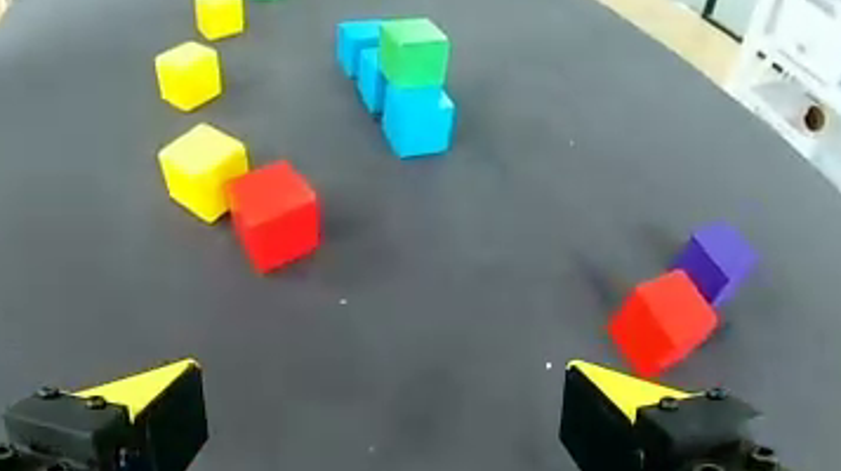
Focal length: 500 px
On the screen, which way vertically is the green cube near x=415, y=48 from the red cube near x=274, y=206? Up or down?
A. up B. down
A. up
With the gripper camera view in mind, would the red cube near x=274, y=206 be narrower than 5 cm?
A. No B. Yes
B. Yes
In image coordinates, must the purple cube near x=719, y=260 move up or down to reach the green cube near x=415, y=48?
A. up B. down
A. up
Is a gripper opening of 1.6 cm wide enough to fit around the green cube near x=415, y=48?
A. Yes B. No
B. No
